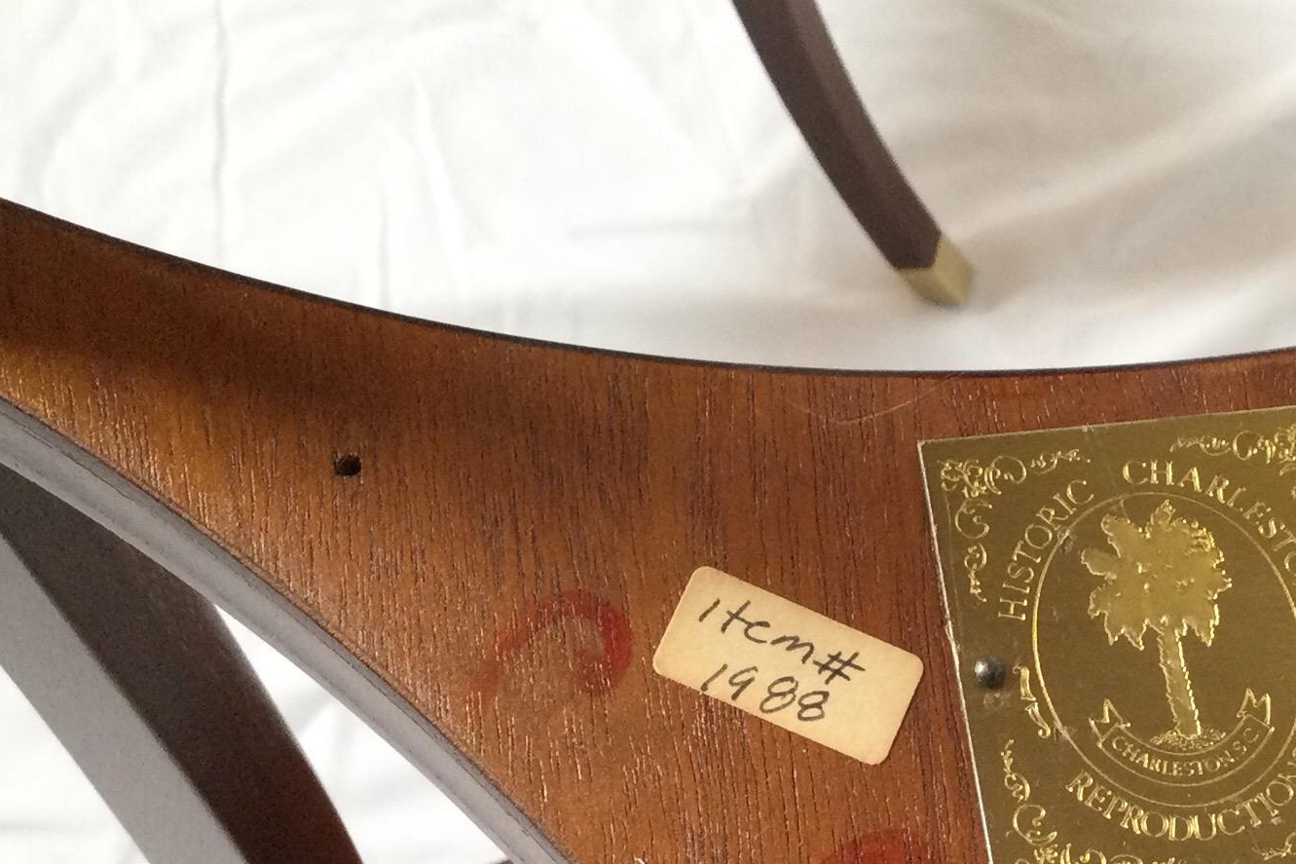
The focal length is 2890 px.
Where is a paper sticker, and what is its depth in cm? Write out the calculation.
Pixel: (787, 664)
Endpoints: (672, 619), (907, 715)
Apparent size = sqrt((907 - 672)^2 + (715 - 619)^2) = 254 px
Real size: about 3.2 cm
Distance from the camera = focal length * real size / apparent size = 2890 * 3.2 / 254 = 36.4 cm
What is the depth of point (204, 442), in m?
0.360
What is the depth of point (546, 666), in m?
0.360
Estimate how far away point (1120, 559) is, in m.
0.377
